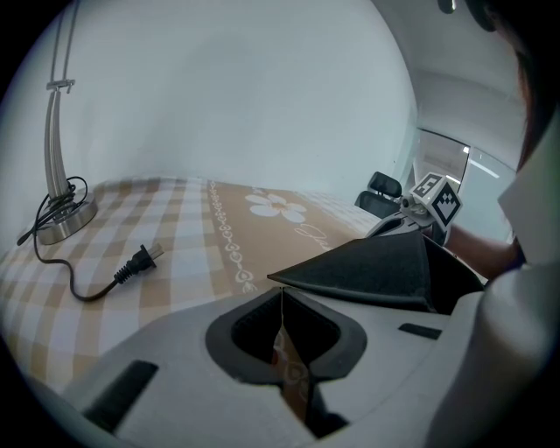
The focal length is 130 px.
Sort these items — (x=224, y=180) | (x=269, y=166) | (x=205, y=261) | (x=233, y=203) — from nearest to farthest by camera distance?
(x=205, y=261), (x=233, y=203), (x=224, y=180), (x=269, y=166)

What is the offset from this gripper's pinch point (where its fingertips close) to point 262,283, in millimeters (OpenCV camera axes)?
(-27, 13, 28)

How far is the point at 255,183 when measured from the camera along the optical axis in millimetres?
471

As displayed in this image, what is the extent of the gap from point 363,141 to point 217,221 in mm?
958

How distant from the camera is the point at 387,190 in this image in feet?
3.359

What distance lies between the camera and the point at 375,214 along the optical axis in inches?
40.87

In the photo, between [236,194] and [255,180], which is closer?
[236,194]

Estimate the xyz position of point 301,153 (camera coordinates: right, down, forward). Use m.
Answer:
(0.088, -0.291, 0.506)

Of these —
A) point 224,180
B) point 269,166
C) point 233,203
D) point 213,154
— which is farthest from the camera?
point 269,166

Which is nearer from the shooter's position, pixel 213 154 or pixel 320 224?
pixel 320 224

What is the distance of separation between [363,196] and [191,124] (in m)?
1.193

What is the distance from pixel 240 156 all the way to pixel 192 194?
0.198 m

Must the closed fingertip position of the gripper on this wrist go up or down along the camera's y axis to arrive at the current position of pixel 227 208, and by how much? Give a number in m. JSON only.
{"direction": "up", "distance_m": 0.085}

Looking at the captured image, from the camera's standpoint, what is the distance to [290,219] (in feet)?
0.981

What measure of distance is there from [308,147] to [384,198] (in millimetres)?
990

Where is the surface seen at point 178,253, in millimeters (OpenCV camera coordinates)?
(-125, 37, 138)

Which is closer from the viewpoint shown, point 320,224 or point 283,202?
point 320,224

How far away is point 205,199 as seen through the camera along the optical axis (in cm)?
28.2

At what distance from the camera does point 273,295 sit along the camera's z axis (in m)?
0.091

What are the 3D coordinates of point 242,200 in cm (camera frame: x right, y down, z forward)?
(-9.6, -5.8, 32.9)

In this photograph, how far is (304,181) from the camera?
593 millimetres

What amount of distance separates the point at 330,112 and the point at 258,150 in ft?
1.279

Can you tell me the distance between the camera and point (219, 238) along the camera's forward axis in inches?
7.22

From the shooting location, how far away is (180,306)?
0.089 metres

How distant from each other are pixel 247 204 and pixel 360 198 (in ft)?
3.371

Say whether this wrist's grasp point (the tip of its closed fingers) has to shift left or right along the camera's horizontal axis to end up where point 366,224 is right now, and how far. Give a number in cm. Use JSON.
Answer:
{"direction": "right", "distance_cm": 29.1}

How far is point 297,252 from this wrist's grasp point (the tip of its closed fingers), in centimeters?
9.3
